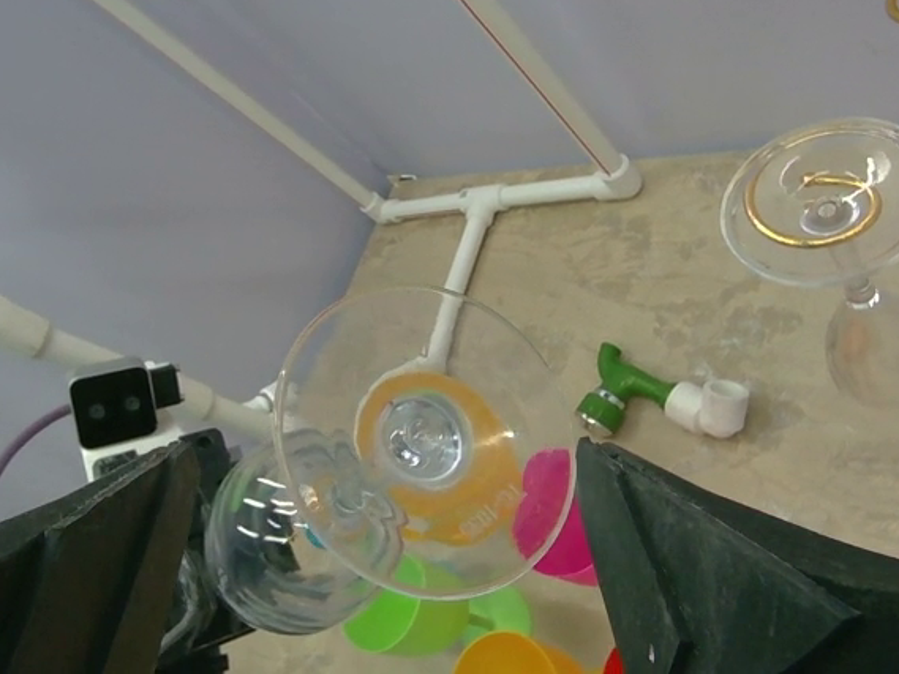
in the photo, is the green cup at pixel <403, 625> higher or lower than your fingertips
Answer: In the photo, the green cup at pixel <403, 625> appears lower than the fingertips.
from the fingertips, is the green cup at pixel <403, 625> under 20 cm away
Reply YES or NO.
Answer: NO.
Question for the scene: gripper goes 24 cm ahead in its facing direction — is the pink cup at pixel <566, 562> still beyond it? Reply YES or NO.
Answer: NO.
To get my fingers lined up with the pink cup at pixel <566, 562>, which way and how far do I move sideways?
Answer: That's 11.7 cm right.
